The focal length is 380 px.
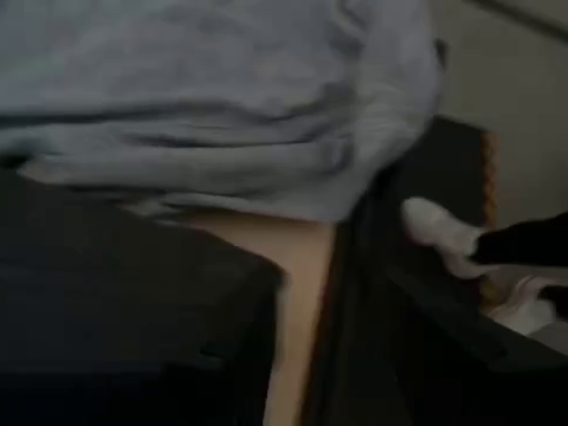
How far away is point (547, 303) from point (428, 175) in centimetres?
46.4

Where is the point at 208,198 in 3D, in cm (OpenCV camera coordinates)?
(-3.8, -0.8, 19.8)

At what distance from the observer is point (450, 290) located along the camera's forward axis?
1043 mm

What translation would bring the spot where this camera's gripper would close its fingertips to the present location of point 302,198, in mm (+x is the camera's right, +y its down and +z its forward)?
(-3, -28, 96)

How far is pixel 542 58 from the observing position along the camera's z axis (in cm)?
133.3

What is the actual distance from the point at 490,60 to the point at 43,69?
1429 millimetres

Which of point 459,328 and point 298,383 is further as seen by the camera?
point 298,383

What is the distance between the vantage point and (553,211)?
1.208 m

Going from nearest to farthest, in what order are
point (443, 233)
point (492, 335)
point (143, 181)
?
point (492, 335)
point (143, 181)
point (443, 233)

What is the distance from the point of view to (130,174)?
19.1 cm

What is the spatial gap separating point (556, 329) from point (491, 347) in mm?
1366

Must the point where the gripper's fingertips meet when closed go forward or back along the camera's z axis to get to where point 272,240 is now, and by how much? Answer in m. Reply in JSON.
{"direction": "forward", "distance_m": 0.101}

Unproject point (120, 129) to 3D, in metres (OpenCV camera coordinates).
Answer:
(-0.083, -0.042, 0.197)

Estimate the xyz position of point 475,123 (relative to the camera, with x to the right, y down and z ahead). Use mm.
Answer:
(615, -287, 1213)

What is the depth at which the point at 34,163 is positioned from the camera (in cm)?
19.1

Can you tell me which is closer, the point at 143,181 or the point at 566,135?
the point at 143,181

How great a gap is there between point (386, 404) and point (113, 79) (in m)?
0.228

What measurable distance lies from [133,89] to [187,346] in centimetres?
17.9

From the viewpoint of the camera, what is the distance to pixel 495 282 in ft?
3.532

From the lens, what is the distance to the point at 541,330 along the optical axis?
1113 mm

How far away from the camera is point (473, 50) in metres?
1.273

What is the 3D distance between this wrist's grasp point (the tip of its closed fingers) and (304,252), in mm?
103

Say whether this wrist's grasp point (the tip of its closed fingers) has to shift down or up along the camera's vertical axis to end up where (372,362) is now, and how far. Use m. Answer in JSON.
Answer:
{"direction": "down", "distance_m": 0.061}

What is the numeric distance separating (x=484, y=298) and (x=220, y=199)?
1.076 m

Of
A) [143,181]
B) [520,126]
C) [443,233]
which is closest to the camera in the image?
[143,181]

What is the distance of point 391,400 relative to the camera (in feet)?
0.669

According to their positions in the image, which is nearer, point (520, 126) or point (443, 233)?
point (443, 233)
